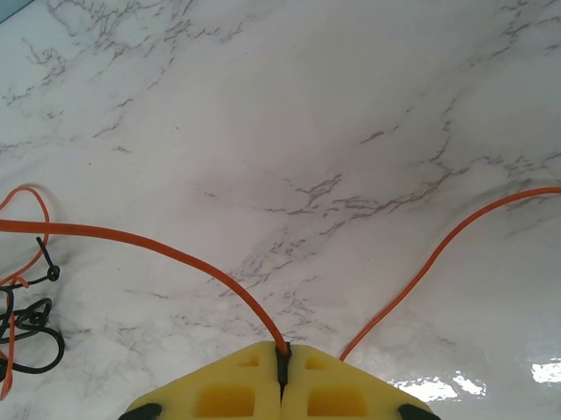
[INFO] farther of the surface at [208, 248] and the surface at [394, 293]: The surface at [208, 248].
[INFO] farther of the surface at [414, 47] and the surface at [99, 152]: The surface at [99, 152].
[INFO] farther of the surface at [17, 54] and the surface at [329, 176]: The surface at [17, 54].
[INFO] viewer distance to the surface at [386, 299]: 138 mm.
[INFO] range the surface at [17, 54] to the surface at [99, 152]: 76 mm.
[INFO] dist the surface at [386, 299] to the surface at [394, 293]: 4 mm.
